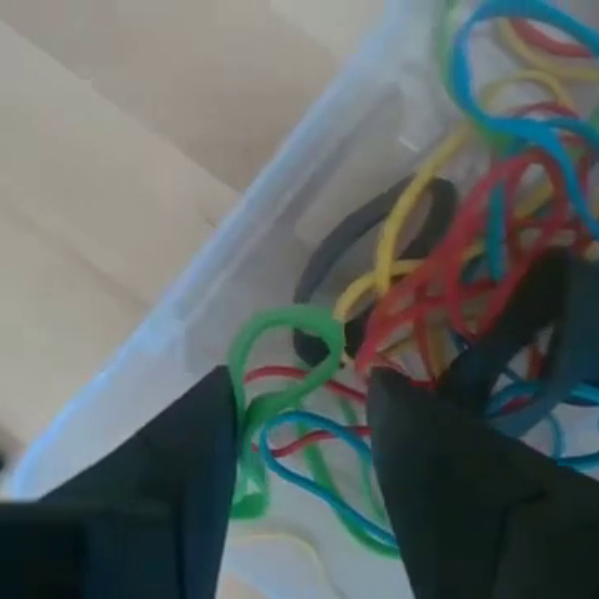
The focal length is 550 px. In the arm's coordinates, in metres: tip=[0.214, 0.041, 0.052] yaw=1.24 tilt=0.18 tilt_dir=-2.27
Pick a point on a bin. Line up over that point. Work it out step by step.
Bin: at (270, 217)
Going straight down, the gripper lands at: (320, 303)
Offset right in the picture ~ -0.016 m
Offset up in the picture ~ 0.025 m
Picture right, in the arm's axes = (cos(yaw), sin(yaw)) = (cos(1.24), sin(1.24)) = (0.325, 0.946)
Picture up, in the arm's axes = (-sin(yaw), cos(yaw)) = (-0.946, 0.325)
Move = offset right * picture right + offset up * picture up = -0.016 * (0.325, 0.946) + 0.025 * (-0.946, 0.325) = (-0.029, -0.007) m
Target = tip + move = (0.214, 0.041) + (-0.029, -0.007) = (0.185, 0.034) m
Distance to move = sqrt((-0.029)**2 + (-0.007)**2) = 0.030 m
Lined up to begin with (within 0.02 m)? 0.030 >= 0.02, so no
